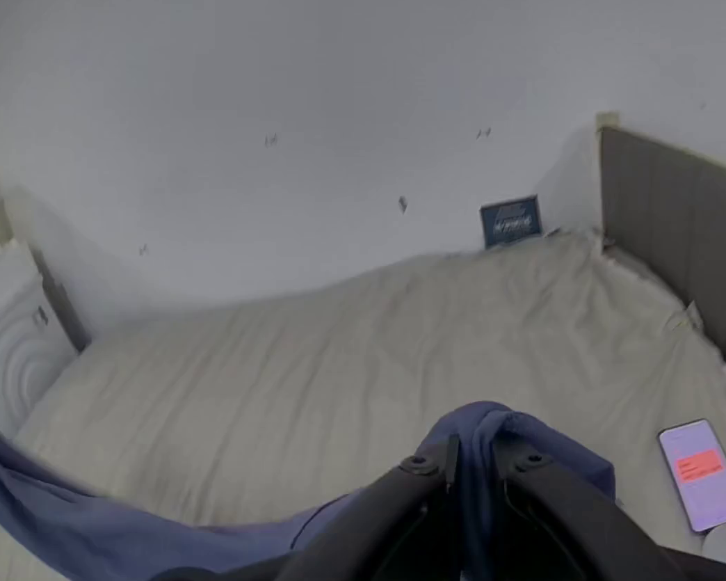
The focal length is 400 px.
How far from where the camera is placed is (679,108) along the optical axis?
84.4 cm

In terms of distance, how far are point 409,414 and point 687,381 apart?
45.7 centimetres

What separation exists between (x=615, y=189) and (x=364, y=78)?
2.430 feet

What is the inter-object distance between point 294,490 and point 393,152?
0.89 m

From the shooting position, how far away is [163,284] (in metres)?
1.42

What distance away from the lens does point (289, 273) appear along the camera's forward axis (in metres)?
1.32

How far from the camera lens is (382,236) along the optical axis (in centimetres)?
121.0

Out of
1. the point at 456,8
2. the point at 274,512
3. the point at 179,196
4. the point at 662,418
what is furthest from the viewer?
the point at 179,196

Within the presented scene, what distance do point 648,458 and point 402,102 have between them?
1.01m

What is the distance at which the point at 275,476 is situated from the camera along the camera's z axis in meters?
0.63

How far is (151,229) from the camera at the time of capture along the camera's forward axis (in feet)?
4.35

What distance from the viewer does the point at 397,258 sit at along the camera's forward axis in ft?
4.07

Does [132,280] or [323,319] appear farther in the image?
[132,280]

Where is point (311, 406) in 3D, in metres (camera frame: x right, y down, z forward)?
(-0.108, 0.221, 0.758)

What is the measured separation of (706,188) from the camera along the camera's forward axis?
1.417 ft

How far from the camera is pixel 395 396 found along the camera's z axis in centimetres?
70.4

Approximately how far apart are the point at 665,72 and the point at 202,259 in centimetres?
162.6

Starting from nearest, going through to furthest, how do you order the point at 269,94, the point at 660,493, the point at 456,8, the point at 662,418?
the point at 660,493 → the point at 662,418 → the point at 456,8 → the point at 269,94

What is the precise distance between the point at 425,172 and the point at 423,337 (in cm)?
51.8

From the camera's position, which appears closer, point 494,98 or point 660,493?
point 660,493

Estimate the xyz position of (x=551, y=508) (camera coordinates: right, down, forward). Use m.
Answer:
(0.033, 0.043, 0.063)

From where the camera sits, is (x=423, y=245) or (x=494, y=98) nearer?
(x=494, y=98)

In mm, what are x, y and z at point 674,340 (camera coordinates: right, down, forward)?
(510, 95, 511)
